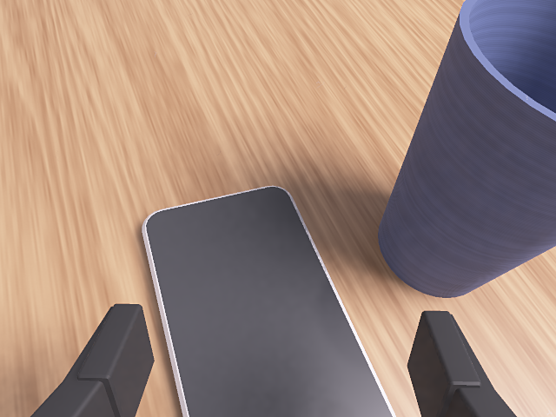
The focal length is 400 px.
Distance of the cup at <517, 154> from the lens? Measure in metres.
0.107 metres
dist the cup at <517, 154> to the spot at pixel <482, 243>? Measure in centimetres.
4.4 centimetres
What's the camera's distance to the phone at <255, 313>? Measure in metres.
0.166 metres
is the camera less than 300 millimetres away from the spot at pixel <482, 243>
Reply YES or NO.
YES
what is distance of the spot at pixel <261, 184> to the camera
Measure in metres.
0.216 metres
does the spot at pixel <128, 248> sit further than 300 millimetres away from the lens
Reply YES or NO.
NO
